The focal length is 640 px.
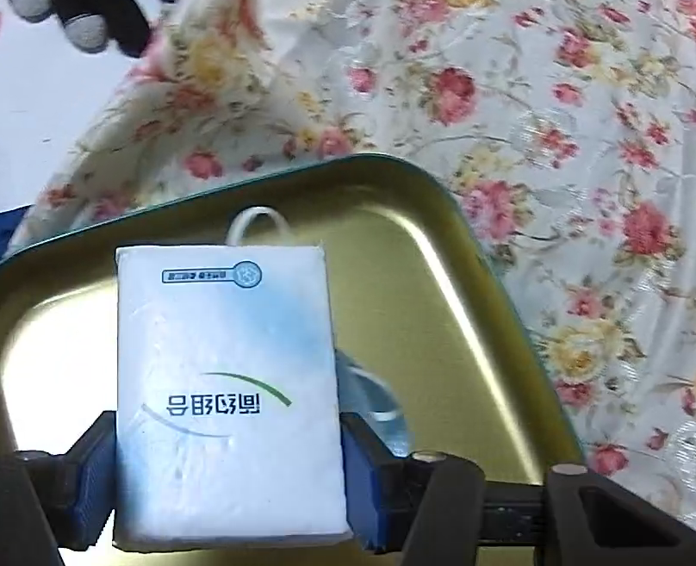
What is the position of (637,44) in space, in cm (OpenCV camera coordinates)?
(14.9, -11.6, 28.3)

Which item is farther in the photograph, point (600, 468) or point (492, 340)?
point (492, 340)

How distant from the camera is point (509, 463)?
0.816 ft

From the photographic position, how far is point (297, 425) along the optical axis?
0.423 ft

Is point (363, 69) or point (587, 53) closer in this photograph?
point (587, 53)

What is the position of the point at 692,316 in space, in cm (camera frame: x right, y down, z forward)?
(13.7, 1.3, 22.8)

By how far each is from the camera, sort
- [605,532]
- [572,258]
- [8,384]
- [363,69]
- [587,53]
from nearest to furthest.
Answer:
[605,532]
[8,384]
[572,258]
[587,53]
[363,69]

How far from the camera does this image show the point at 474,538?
0.258 ft

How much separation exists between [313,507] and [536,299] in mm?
159

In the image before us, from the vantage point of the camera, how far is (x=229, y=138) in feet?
0.84

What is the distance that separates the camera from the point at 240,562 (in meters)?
0.21

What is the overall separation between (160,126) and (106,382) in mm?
101

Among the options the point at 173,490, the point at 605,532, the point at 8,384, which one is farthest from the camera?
the point at 8,384

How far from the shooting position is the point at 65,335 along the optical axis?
229 mm

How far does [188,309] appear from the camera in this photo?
0.13 metres

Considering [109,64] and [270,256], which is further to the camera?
[109,64]

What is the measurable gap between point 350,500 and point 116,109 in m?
0.17

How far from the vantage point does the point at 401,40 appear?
287 mm

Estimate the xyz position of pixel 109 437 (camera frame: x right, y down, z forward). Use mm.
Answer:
(-47, 31, 119)

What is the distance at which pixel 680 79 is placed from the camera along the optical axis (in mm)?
277

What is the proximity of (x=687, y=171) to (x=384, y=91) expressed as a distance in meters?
0.15

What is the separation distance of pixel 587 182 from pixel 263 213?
0.13 m

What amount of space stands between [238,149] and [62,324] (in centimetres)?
10.2
